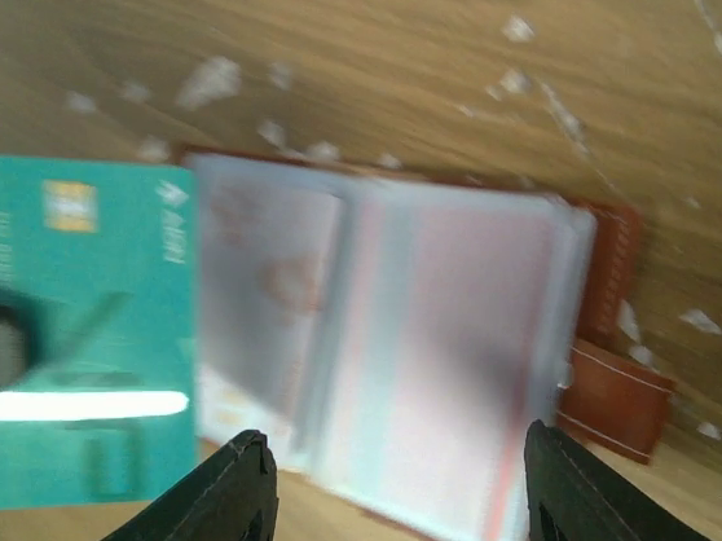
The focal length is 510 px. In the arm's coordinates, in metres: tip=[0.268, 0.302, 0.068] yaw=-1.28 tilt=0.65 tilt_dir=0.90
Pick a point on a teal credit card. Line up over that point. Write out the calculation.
Teal credit card: pixel (89, 242)
Where the gripper would land: (464, 417)
Error right in the image ~ -0.073 m
Error up in the image ~ 0.045 m
Image right, in the arm's axes = (cos(yaw), sin(yaw)) = (cos(-1.28), sin(-1.28)) = (0.287, -0.958)
Image up, in the arm's axes = (-sin(yaw), cos(yaw)) = (0.958, 0.287)
Move = error right * image right + error up * image up = -0.073 * (0.287, -0.958) + 0.045 * (0.958, 0.287) = (0.022, 0.083) m
New position = tip + move = (0.268, 0.302) + (0.022, 0.083) = (0.290, 0.385) m
Length of the move = sqrt(0.022**2 + 0.083**2) = 0.086 m
Lined up before moving (within 0.02 m)? 0.086 >= 0.02, so no
